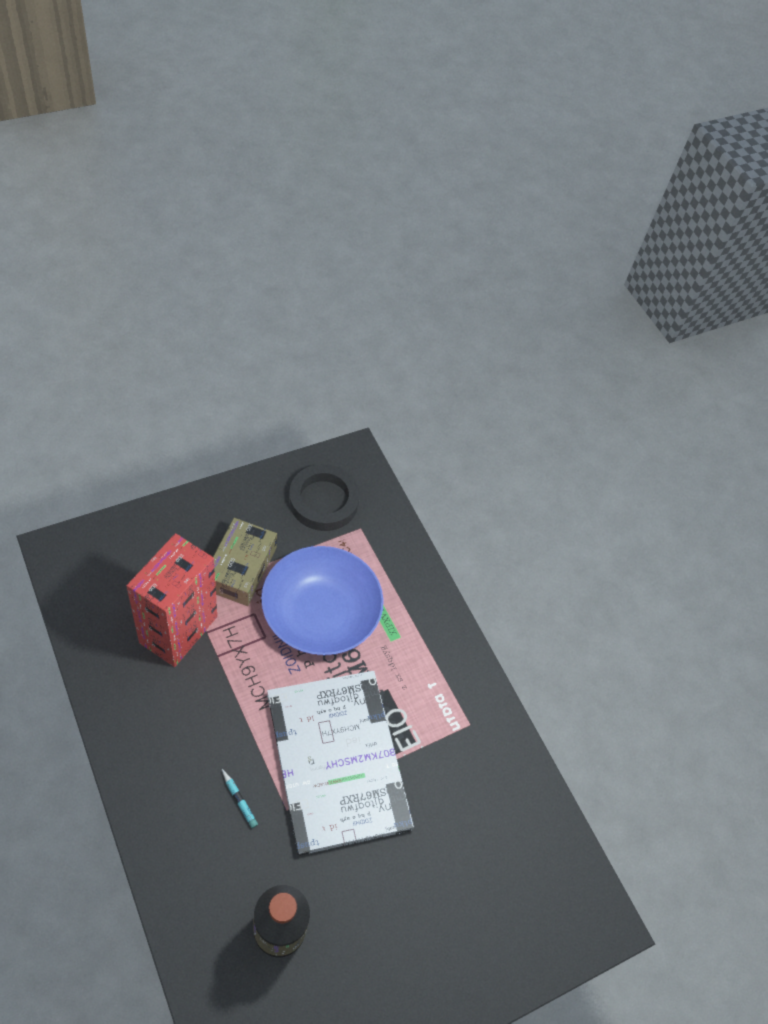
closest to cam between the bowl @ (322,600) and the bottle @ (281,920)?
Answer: Should be the bottle.
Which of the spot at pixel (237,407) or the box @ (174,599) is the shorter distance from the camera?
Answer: The closer one is the box @ (174,599).
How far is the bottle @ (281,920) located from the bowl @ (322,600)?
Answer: The distance is about 1.6 ft.
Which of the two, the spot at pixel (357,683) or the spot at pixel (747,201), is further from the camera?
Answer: The spot at pixel (747,201) is the farther one.
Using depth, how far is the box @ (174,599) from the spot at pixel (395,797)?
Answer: Estimated: 1.3 ft.
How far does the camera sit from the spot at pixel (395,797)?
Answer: Somewhere near 4.3 ft.
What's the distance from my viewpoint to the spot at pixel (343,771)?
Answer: Estimated at 4.3 ft.
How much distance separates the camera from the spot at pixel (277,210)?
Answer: Roughly 9.3 ft from the viewpoint.
